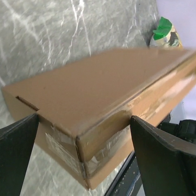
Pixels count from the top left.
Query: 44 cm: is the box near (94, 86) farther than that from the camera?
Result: Nope
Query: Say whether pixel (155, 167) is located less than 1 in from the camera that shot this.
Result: Nope
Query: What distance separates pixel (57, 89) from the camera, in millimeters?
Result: 187 mm
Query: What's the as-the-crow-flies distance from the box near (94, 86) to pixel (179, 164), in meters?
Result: 0.126 m
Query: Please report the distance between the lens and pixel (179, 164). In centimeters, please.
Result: 6.7 cm
